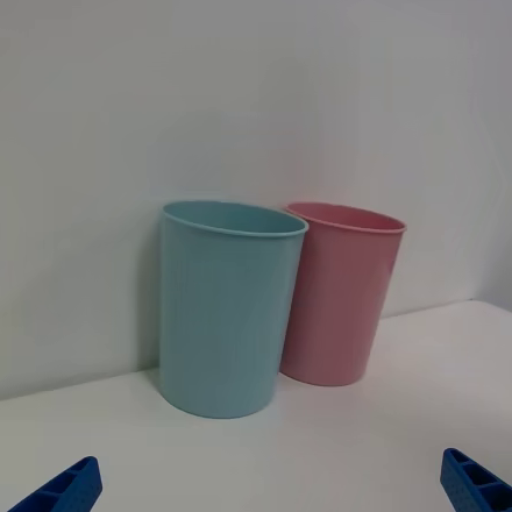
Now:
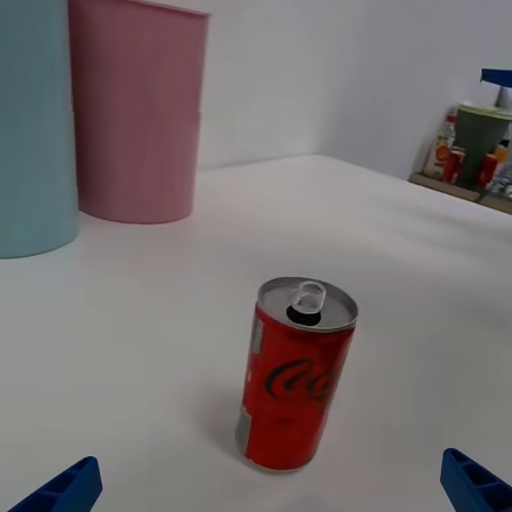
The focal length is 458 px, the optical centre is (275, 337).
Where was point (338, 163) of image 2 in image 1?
[499, 311]
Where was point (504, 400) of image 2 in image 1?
out of view
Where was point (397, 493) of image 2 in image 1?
out of view
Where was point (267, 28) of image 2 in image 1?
[444, 204]
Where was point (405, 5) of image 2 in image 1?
out of view
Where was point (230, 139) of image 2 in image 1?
[400, 293]
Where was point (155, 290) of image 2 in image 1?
[341, 467]
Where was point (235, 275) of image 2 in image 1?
[409, 455]
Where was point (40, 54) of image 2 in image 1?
[283, 280]
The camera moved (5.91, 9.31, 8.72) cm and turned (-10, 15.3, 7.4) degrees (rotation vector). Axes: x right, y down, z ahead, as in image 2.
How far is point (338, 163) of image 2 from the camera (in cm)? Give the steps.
Same point in image 1: (499, 311)
Lens distortion: small
Without the rotation = (499, 311) rotated by (10, -15.3, -7.4) degrees = (357, 215)
Disparity in y = 215 - 163 = 52 px
Pixels from centre = 215 - 337 = -122 px
Depth = (focal length · move down - pixels from centre · move ahead) / disparity = (458 · 9.31 - (-122) · 8.72) / 52 = (4263.98 - (-1063.84)) / 52 = 5327.82 / 52 = 102.5 cm
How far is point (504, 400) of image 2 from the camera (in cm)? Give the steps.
Same point in image 1: out of view, so can't triangulate
Estimated depth ≈ 36.3 cm
